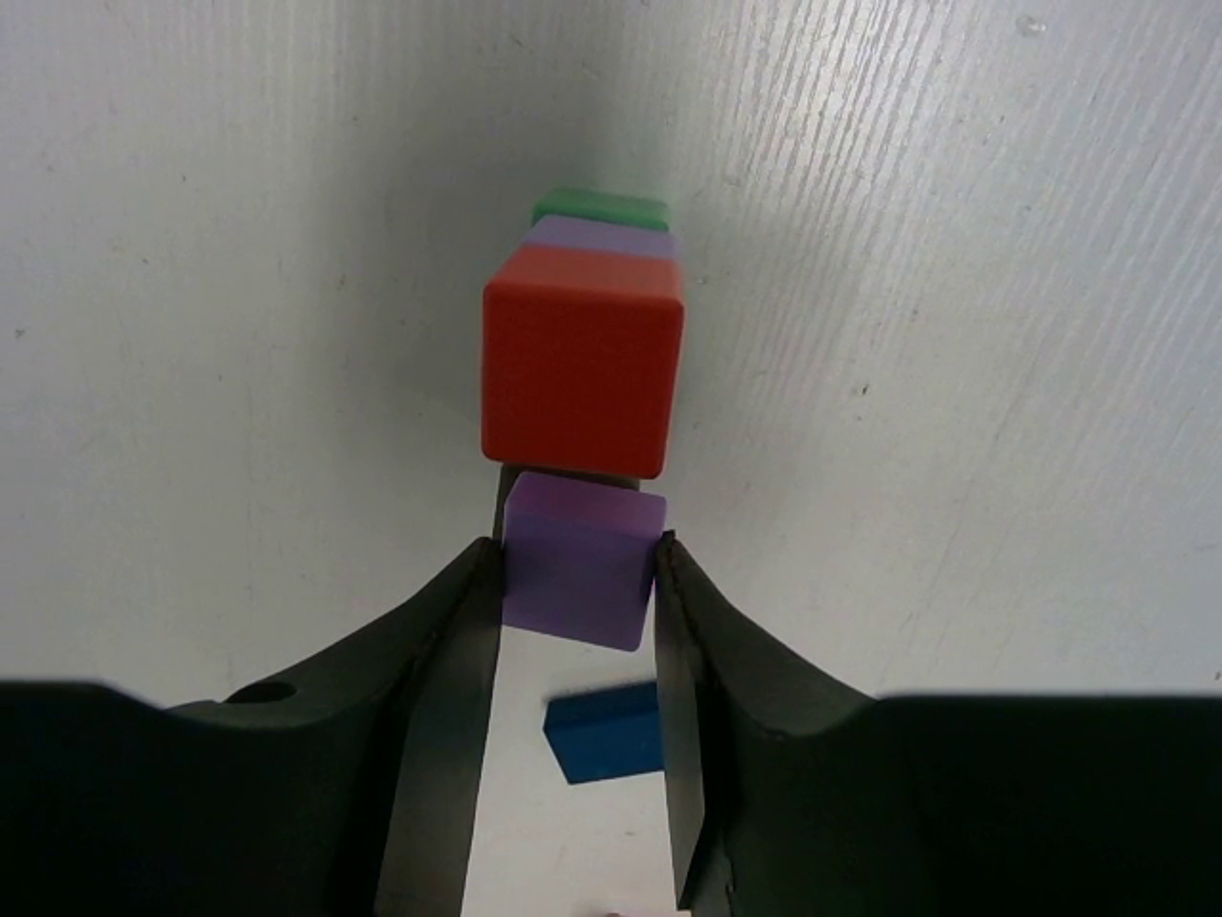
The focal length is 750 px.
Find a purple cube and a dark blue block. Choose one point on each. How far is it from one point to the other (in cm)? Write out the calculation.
Purple cube: pixel (579, 535), depth ≈ 14.1 cm
Dark blue block: pixel (604, 734), depth ≈ 25.5 cm
Gap across the image ≈ 7.8 cm
Depth gap = 25.5 - 14.1 = 11.4 cm
Straight-line distance = sqrt(gap across the image^2 + depth gap^2) = sqrt(7.8^2 + 11.4^2) = 13.8 cm
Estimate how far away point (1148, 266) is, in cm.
18.4
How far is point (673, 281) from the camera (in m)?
0.118
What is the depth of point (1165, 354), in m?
0.194
